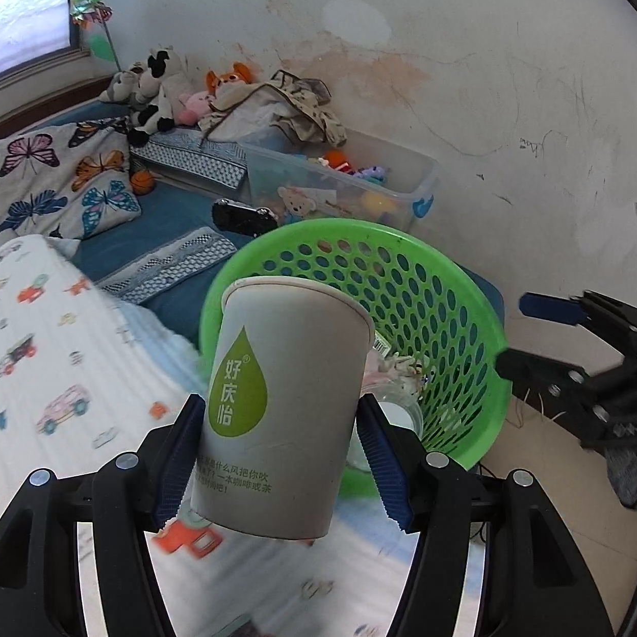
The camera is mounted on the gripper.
I'm wondering whether the white paper cup is less wide than 1.2 in.
Answer: no
distance camera the green perforated basket
Give it in inches. No need to be exact. Reply in plain English.
Answer: The depth is 13 in.
Any idea how far the butterfly pillow at (54, 179) is from the green perforated basket at (434, 315) (inches)? No need to be exact. Reply in plain English.
Answer: roughly 42 in
Need the farther of the butterfly pillow and the white paper cup from the camera. Reply in plain English.
Answer: That would be the butterfly pillow.
